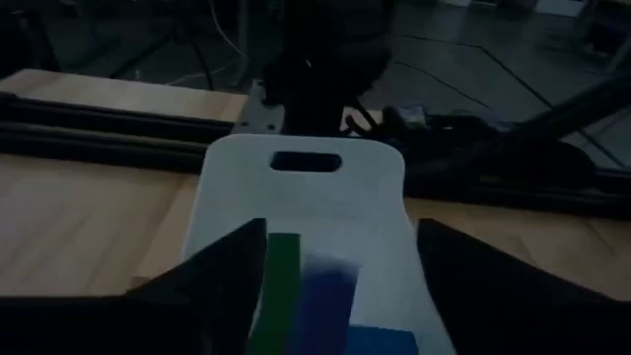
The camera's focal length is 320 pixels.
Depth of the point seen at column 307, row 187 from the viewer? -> 21.9cm.
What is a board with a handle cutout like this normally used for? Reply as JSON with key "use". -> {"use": "cutting and chopping food"}
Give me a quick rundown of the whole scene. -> A dim workspace with a wooden tabletop, and a pale board with a slot-shaped handle hole in the middle. A few coloured blocks sit in front of it between the dark gripper fingers. Black rails, cables and other equipment are behind it.
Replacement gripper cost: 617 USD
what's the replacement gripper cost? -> 617 USD
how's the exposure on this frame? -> Very dark, underexposed
